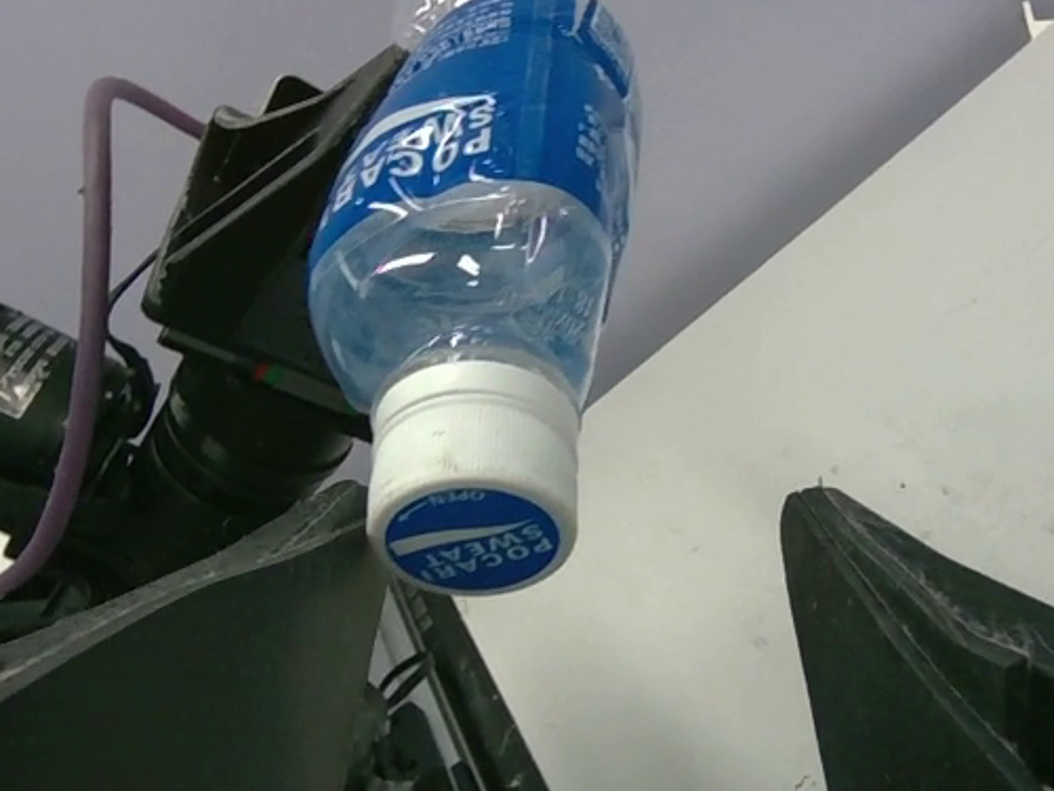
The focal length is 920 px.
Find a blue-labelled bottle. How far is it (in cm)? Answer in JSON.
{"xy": [470, 238], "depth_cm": 13.9}
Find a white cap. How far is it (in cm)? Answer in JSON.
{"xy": [476, 421], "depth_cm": 12.4}
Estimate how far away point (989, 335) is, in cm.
56.7
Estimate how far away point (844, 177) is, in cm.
80.7
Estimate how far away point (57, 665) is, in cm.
7.3
